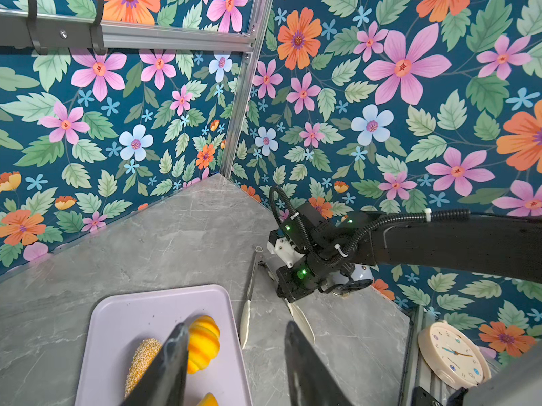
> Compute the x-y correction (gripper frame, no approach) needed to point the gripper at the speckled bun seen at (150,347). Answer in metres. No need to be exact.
0.14 left, 0.28 down
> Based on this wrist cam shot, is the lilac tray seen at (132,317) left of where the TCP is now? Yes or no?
yes
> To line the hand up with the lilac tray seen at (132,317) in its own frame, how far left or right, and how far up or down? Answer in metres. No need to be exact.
0.20 left, 0.29 down
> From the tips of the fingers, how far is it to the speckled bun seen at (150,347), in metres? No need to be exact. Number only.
0.36
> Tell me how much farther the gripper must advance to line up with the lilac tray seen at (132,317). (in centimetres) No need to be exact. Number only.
24
